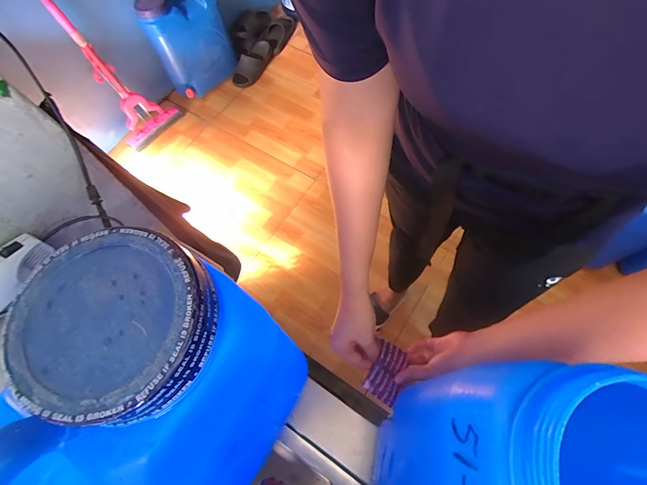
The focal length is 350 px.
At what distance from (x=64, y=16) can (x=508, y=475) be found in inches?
59.04

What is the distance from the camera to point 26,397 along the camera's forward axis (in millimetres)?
191

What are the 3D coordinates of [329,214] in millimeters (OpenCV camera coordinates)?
(24, -113, 1392)

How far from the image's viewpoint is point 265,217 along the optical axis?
1379 mm

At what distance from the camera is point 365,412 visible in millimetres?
1026

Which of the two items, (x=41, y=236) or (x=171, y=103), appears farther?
(x=171, y=103)

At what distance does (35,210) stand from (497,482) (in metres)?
0.49

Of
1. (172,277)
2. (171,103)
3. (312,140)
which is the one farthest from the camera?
(171,103)

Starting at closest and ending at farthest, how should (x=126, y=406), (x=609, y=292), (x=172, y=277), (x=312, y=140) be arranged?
(x=126, y=406)
(x=172, y=277)
(x=609, y=292)
(x=312, y=140)

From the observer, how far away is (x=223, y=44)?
1.51 metres

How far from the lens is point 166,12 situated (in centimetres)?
130.1

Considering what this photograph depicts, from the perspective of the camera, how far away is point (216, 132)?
5.177 ft

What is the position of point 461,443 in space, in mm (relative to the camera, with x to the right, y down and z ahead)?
(89, 130, 223)

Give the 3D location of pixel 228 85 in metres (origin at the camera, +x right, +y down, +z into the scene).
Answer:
(-0.500, -0.824, 1.815)

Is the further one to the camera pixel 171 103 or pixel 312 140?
pixel 171 103

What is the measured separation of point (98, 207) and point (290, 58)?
1.55 metres

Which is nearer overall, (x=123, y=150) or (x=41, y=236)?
(x=41, y=236)

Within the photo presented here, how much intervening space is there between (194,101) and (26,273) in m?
1.61

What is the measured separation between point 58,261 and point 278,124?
5.114ft

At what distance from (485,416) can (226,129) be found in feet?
5.27

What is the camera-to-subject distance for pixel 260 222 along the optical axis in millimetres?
1372

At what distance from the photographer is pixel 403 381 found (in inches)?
18.76

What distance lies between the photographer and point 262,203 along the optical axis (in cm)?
140.1
